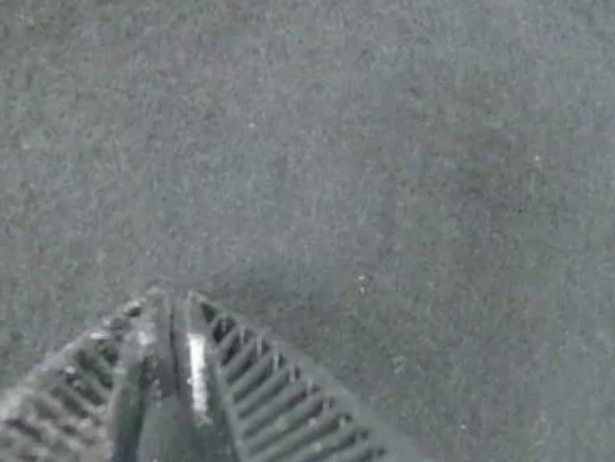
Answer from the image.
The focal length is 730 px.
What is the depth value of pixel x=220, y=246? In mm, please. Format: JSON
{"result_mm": 161}

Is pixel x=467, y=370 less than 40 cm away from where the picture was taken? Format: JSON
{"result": true}

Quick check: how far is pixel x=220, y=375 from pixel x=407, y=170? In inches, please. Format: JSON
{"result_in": 3.7}

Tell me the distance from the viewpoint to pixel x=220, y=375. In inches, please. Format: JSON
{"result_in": 4.4}

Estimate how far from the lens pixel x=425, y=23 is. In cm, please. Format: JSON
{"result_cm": 19.6}

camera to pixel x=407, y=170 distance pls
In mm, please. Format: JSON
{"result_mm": 187}

